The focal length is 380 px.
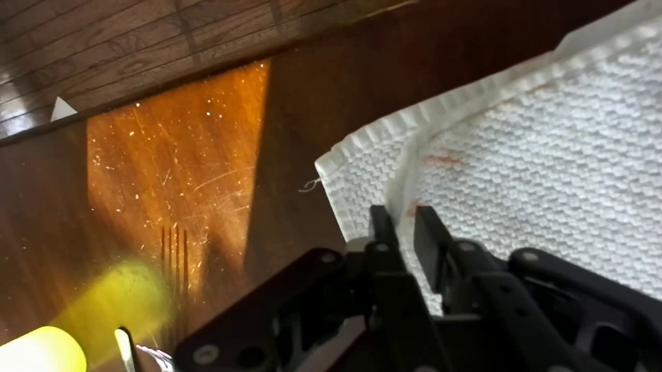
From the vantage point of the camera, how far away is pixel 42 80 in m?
1.330

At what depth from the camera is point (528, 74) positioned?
0.155 metres

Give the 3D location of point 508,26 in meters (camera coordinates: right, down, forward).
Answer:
(0.073, -0.067, 0.157)

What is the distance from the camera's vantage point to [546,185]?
167mm

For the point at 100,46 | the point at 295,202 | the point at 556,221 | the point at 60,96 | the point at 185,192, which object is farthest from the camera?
the point at 60,96

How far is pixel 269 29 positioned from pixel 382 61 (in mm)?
939

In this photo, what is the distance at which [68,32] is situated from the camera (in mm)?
1227

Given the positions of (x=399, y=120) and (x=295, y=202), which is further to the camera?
(x=295, y=202)

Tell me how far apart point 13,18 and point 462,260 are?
1.716 meters

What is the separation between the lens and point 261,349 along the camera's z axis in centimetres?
8.5

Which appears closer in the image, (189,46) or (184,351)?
(184,351)

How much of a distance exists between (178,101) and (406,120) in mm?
132

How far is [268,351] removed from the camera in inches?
3.34

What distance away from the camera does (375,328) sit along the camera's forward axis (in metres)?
0.092

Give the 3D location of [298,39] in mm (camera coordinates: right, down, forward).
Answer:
(-17, -73, 186)

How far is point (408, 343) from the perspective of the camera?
0.076 meters

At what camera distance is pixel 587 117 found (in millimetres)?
154

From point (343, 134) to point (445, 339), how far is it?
0.125m

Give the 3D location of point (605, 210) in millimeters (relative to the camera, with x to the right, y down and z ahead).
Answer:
(117, 10, 163)

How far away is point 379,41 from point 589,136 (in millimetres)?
97

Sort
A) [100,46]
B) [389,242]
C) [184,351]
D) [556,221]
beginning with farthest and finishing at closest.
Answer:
[100,46]
[556,221]
[389,242]
[184,351]

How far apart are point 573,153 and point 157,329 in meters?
0.295

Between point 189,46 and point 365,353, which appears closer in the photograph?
point 365,353
